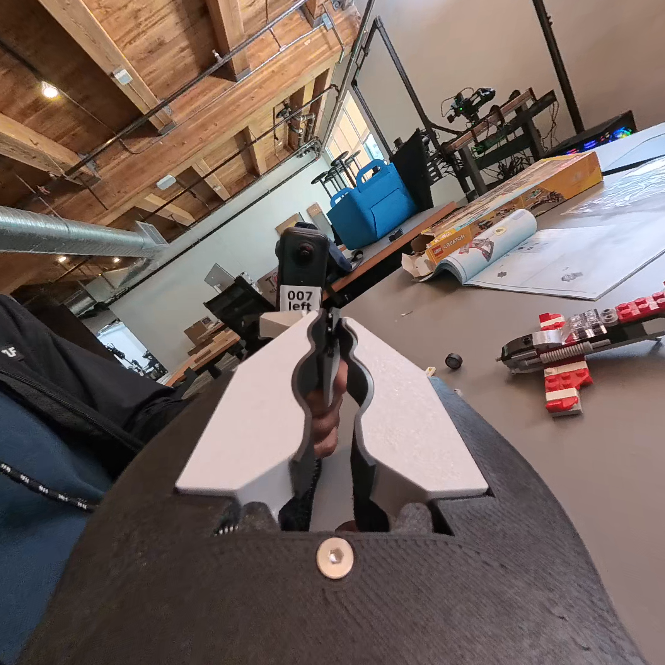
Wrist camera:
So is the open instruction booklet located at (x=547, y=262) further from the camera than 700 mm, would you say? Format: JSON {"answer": false}
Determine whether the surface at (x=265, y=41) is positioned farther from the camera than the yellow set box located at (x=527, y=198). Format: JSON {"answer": true}
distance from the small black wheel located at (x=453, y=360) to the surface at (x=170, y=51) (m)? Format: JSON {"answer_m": 4.875}
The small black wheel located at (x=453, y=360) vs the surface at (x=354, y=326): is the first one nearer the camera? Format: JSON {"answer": false}
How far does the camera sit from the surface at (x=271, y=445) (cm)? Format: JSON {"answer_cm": 7.2}
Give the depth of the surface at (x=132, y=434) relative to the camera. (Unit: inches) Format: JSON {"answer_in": 13.4}
